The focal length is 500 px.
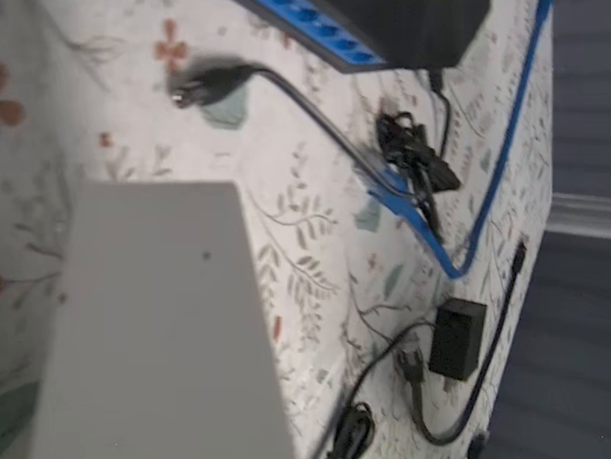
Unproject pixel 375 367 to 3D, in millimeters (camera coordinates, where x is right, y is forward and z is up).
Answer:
(37, 320, -77)

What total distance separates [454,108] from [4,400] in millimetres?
331

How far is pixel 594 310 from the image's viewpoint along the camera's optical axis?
0.852 metres

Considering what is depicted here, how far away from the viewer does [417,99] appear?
0.305 meters

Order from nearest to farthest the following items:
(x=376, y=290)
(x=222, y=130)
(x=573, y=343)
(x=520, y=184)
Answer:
(x=222, y=130) < (x=376, y=290) < (x=520, y=184) < (x=573, y=343)

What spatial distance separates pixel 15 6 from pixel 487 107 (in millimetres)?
400

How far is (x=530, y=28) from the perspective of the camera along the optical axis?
0.522 m

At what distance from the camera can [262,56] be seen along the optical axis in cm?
17.1

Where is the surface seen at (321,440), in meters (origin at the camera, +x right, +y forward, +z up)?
(0.006, 0.263, -0.100)

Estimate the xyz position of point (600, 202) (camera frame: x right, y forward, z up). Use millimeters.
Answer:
(401, 898, 31)

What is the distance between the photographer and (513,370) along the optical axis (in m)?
0.840

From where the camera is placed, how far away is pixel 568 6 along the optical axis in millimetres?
650

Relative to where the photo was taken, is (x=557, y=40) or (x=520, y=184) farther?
(x=557, y=40)

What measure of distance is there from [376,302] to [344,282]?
5.0 cm

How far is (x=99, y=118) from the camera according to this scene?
0.113 m

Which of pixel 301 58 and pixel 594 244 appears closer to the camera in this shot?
pixel 301 58

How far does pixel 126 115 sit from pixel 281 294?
10.5 centimetres

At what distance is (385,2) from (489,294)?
450mm

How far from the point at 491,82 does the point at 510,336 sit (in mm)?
406

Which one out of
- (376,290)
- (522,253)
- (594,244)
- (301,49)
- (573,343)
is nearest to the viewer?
(301,49)

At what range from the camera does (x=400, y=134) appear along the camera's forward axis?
0.261 metres

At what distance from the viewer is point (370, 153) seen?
0.261 m
